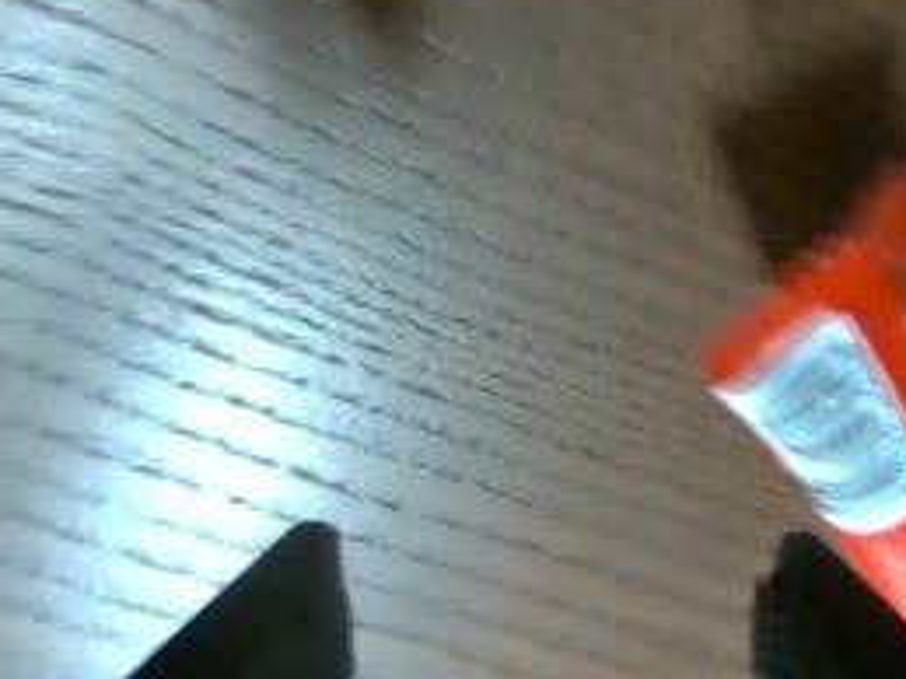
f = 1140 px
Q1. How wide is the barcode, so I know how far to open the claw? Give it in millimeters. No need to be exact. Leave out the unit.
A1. 15

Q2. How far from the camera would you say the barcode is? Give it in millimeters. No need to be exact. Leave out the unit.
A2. 127

